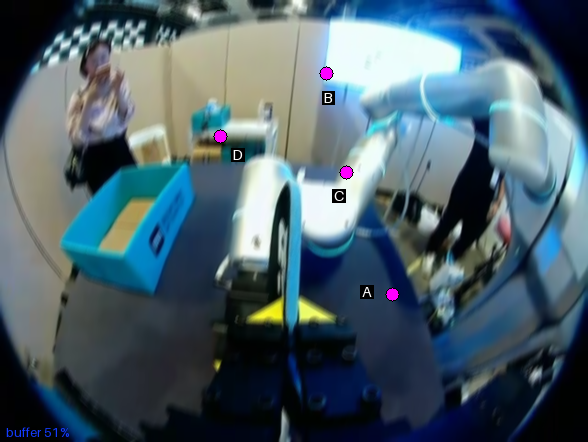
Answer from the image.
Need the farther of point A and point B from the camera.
Point B

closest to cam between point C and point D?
Point C

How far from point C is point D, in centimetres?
154.9 cm

